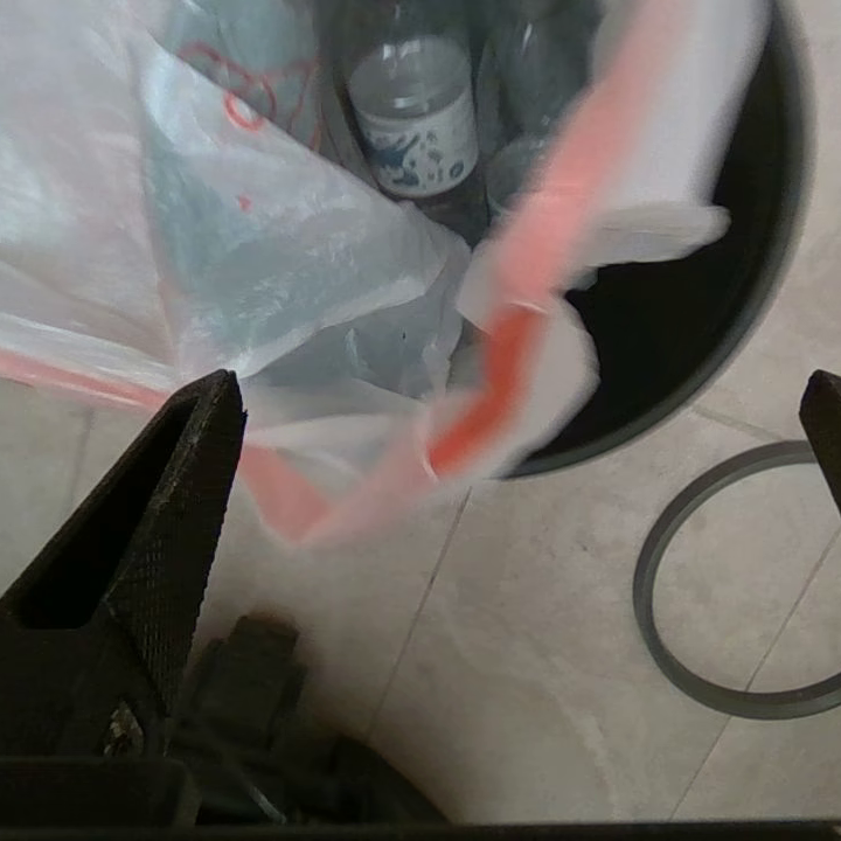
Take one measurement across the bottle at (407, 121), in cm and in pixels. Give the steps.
Real size ≈ 6.3 cm
Edge pixels: (357, 127), (474, 115)
Size in the image = √((474 - 357)² + (127 - 115)²) = 118 px
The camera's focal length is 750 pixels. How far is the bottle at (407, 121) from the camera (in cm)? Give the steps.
Depth = focal length × real size / size in the image = 750 × 6.3 / 118 = 40.0 cm
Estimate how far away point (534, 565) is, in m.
0.642
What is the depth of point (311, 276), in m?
0.301
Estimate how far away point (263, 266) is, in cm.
29.5
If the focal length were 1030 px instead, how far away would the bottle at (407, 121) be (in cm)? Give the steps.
Depth = focal length × real size / size in the image = 1030 × 6.3 / 118 = 55.0 cm
